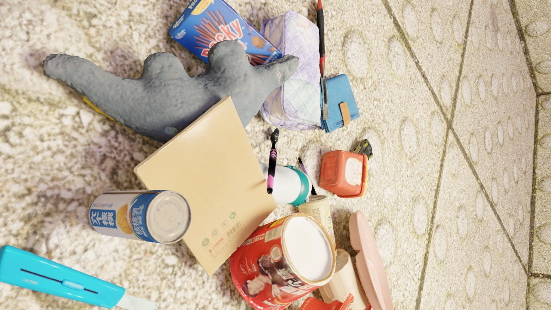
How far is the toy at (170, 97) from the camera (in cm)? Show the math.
Opposite edges: (45, 75), (297, 57)
Physical size across the line of sight ≈ 33.7 cm
Size in pixels = √((297 - 45)² + (75 - 57)²) = 253 px
Focal length ≈ 390 px
Distance from the camera = focal length · physical size / size in pixels = 390 · 33.7 / 253 = 51.9 cm
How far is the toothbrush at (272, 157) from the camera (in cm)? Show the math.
Opposite edges: (275, 128), (269, 194)
Physical size across the line of sight ≈ 10.4 cm
Size in pixels = √((275 - 269)² + (194 - 128)²) = 66 px
Distance from the camera = focal length · physical size / size in pixels = 390 · 10.4 / 66 = 61.5 cm
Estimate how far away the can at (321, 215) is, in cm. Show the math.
Opposite edges: (297, 206), (336, 244)
Physical size across the line of sight ≈ 10.0 cm
Size in pixels = √((336 - 297)² + (244 - 206)²) = 54 px
Distance from the camera = focal length · physical size / size in pixels = 390 · 10.0 / 54 = 72.2 cm
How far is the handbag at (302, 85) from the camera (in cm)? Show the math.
Opposite edges: (290, 10), (293, 130)
Physical size across the line of sight ≈ 21.3 cm
Size in pixels = √((293 - 290)² + (130 - 10)²) = 120 px
Distance from the camera = focal length · physical size / size in pixels = 390 · 21.3 / 120 = 69.2 cm
